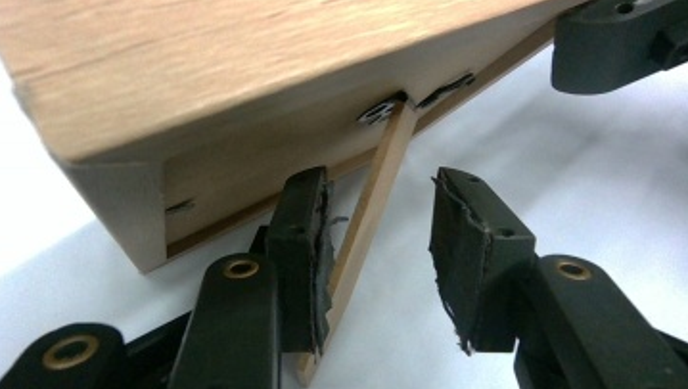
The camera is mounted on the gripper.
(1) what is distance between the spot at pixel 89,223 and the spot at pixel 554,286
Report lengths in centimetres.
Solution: 15.1cm
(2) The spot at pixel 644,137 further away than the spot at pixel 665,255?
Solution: Yes
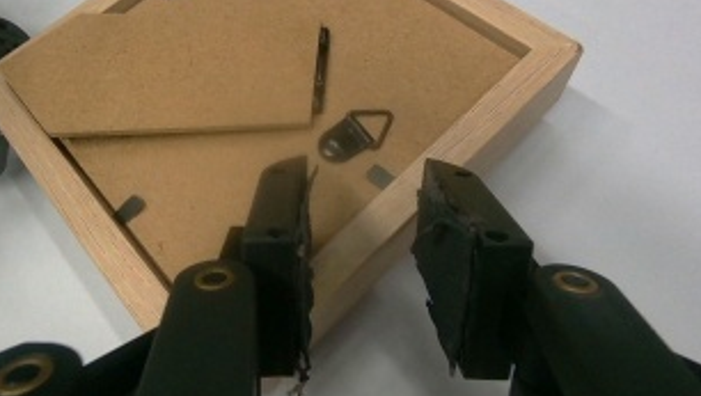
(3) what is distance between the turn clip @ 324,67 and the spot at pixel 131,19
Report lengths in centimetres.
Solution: 5.8cm
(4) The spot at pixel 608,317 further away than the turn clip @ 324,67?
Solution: No
